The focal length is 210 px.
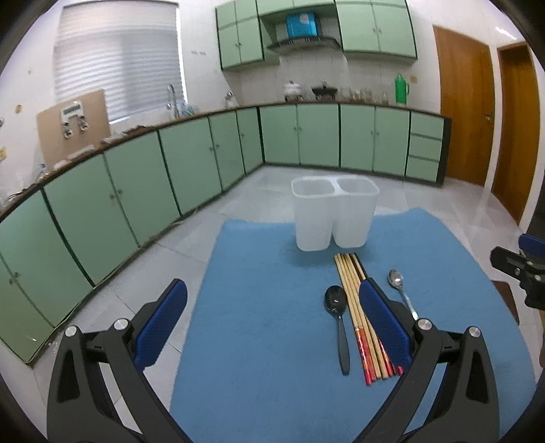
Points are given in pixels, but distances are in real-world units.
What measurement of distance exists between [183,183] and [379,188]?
1.72 m

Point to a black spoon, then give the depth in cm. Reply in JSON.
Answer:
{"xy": [337, 314], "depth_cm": 26.7}

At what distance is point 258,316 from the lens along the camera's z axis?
286 mm

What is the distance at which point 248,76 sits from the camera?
2493 millimetres

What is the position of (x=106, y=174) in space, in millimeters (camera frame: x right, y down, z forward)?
(-974, -282, 905)

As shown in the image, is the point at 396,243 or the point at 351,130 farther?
the point at 351,130

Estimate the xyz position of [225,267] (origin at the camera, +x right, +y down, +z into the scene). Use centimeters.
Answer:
(-9.1, 8.3, 38.3)

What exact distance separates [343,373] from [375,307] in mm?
181

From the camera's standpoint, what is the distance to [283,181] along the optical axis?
2079mm

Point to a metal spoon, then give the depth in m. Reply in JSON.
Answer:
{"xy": [395, 278], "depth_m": 0.297}

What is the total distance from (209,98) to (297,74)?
3.838 feet

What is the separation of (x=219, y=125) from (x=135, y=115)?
814 mm

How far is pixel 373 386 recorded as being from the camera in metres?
0.17

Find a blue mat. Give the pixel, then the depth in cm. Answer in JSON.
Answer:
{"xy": [273, 341], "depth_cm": 25.0}

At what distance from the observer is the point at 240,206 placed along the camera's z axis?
67.04 inches

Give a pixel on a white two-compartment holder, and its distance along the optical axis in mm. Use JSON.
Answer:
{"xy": [336, 213], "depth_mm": 346}

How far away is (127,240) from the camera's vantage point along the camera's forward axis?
1.12 meters

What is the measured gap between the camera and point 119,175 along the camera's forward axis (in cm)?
98.5

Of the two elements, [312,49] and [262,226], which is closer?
[262,226]

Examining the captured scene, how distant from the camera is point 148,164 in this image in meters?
1.16

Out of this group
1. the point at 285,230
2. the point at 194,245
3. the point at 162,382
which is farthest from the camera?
the point at 194,245
